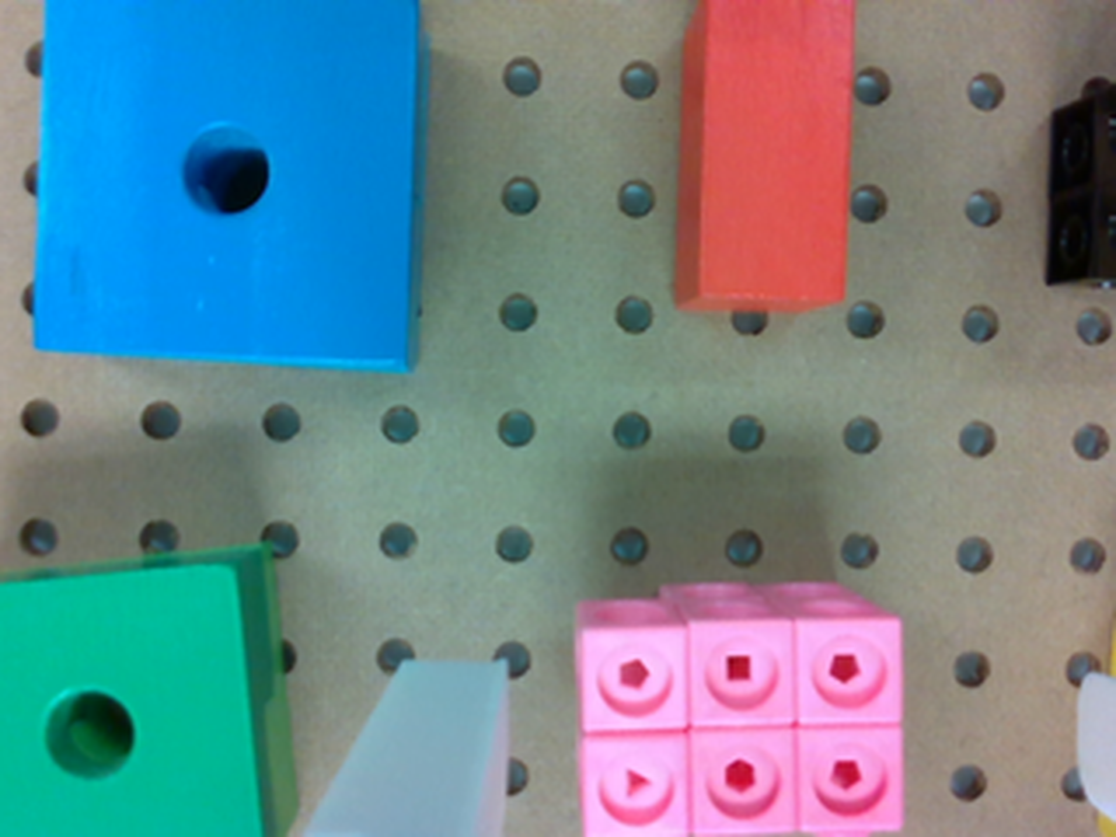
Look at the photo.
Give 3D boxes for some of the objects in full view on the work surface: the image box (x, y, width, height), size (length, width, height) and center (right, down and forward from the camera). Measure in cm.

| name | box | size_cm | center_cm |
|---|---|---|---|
| pink cube block | [764, 586, 139, 139] | [2.1, 1.9, 4.0] | [5.2, 4.5, 21.6] |

